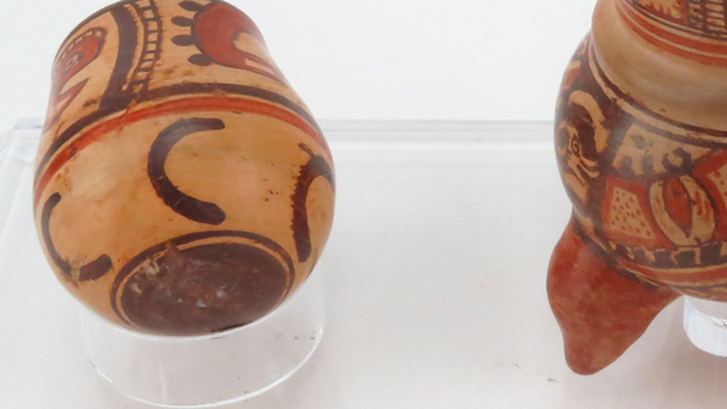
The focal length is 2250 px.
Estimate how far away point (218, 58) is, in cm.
83.8
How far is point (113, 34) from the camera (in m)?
0.853
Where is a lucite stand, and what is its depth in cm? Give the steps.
Position in the image: (208, 354)
Endpoints: (98, 371), (321, 337)
Span in the image = √((321 - 98)² + (371 - 337)²) = 226 px
Physical span ≈ 8.7 cm
Depth = focal length · physical span / span in the image = 2250 · 8.7 / 226 = 86.6 cm
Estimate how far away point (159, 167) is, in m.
0.779
